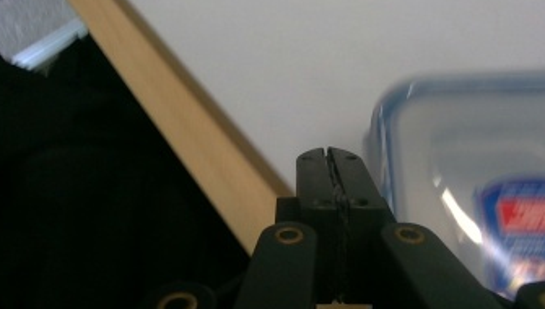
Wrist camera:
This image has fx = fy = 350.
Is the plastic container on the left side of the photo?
No, the plastic container is on the right side.
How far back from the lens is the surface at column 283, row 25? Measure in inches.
approx. 8.2 inches
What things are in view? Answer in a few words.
Gripper, clear plastic container, table, dark fabric-like area
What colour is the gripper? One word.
Black
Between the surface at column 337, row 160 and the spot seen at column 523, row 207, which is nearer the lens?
the surface at column 337, row 160
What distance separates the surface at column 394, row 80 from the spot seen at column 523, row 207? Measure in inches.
approx. 3.3 inches
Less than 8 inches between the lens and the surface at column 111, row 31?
no
